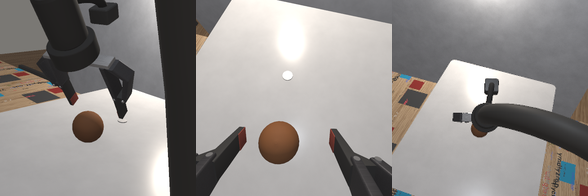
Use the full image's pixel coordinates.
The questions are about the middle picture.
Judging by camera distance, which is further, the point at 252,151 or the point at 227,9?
the point at 227,9

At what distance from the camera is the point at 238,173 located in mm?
187

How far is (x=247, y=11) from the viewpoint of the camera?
0.287 meters

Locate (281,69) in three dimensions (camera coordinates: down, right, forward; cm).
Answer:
(-5.6, -2.4, 24.0)

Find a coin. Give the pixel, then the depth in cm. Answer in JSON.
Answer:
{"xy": [287, 75], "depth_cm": 23.3}

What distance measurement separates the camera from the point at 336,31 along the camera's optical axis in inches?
10.47

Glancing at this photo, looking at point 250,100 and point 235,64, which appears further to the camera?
point 235,64

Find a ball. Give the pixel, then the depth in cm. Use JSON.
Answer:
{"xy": [278, 142], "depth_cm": 14.6}

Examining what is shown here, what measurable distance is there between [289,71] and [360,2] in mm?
421

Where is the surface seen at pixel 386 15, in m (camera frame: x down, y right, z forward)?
(-0.299, 0.336, 0.445)

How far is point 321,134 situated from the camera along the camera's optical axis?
202 mm

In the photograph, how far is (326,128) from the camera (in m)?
0.205

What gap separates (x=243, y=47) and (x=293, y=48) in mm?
105

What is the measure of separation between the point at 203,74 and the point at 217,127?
11.1cm

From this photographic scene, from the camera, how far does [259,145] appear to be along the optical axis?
0.157 m

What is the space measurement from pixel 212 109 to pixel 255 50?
140 millimetres

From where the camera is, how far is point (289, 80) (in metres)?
0.232

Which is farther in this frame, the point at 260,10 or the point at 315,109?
the point at 260,10

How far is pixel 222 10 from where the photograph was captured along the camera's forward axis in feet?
2.133
